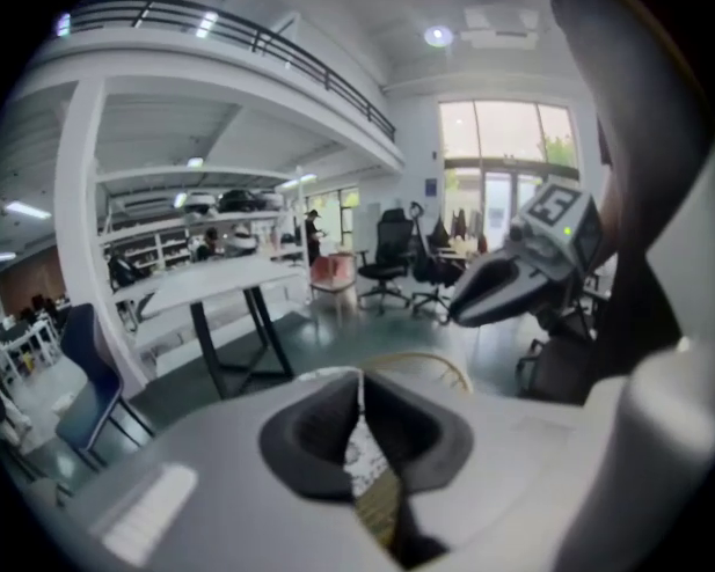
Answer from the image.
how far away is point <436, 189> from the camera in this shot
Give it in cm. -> Depth: 299.3 centimeters.
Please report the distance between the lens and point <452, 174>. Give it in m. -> It's 2.953 meters away.
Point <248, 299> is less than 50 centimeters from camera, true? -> no
